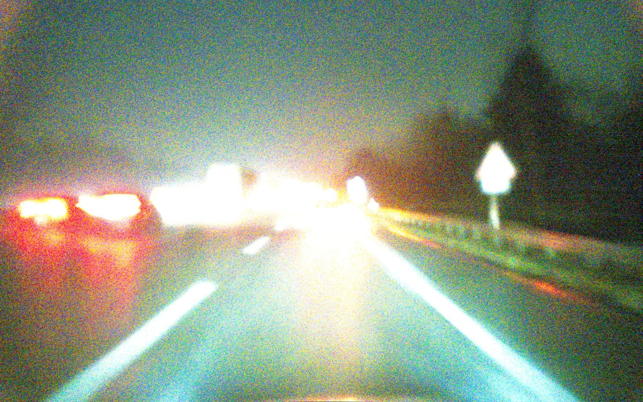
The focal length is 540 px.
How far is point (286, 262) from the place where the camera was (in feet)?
42.2

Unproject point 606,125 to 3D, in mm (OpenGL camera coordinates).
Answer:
(9754, 2393, -18872)

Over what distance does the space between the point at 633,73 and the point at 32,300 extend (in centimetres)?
1916

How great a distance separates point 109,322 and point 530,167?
18.5m

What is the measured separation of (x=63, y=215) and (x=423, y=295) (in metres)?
14.2

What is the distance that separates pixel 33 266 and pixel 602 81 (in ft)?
59.0

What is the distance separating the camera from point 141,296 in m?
8.39

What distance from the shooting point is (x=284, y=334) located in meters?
6.36

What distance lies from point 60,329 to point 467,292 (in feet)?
19.8

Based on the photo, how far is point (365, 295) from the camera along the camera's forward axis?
28.9ft

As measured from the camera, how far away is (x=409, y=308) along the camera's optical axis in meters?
7.69

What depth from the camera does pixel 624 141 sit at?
18.5 meters

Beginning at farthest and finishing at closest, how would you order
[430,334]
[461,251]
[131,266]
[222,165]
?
[222,165] → [461,251] → [131,266] → [430,334]

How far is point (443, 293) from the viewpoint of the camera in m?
9.01

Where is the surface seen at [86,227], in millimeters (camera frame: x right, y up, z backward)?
(-8304, -977, -18677)

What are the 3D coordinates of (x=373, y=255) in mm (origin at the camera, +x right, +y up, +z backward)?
(1290, -1515, -14833)

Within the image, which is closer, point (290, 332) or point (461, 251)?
point (290, 332)

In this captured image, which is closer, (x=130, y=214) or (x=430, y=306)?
(x=430, y=306)

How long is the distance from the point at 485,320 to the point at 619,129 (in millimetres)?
14838

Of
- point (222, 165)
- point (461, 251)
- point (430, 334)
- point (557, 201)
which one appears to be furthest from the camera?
point (222, 165)

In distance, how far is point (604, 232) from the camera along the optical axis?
1750cm

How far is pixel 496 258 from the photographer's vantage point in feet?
48.3

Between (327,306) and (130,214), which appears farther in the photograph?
(130,214)
